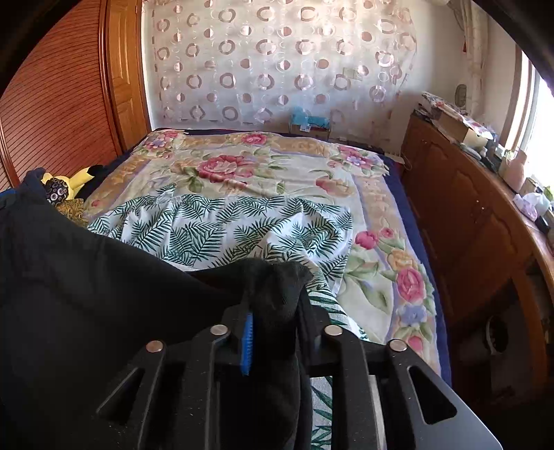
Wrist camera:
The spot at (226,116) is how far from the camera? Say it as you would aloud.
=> one hundred sixty-four centimetres
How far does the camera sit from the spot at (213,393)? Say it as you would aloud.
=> five centimetres
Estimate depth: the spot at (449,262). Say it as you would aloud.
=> eighty-nine centimetres
